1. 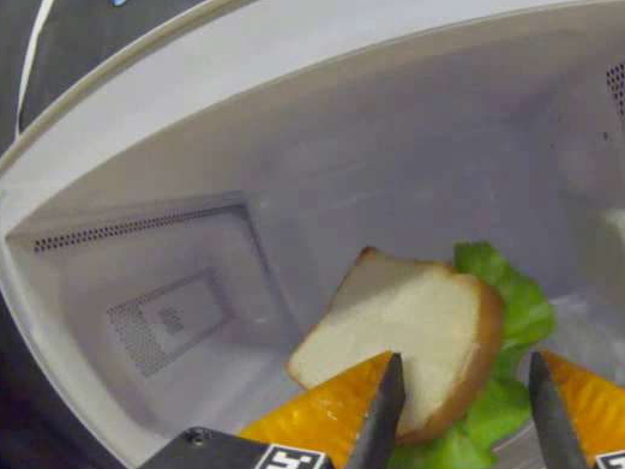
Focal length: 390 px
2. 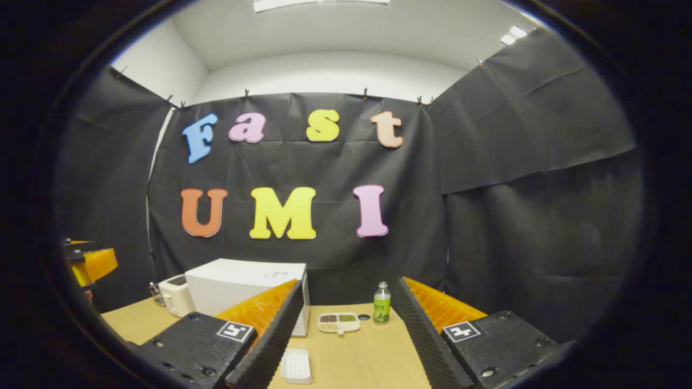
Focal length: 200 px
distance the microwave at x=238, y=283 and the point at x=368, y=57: Approx. 2372 millimeters.
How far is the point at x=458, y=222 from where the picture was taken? Approx. 839 millimeters.
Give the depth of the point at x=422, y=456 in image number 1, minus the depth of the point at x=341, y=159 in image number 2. -912 millimeters.
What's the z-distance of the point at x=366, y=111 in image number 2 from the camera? Approx. 1114 millimeters.
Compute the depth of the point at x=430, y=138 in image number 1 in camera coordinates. Approx. 278 millimeters.
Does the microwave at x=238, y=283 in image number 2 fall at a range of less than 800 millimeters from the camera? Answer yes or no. Yes.
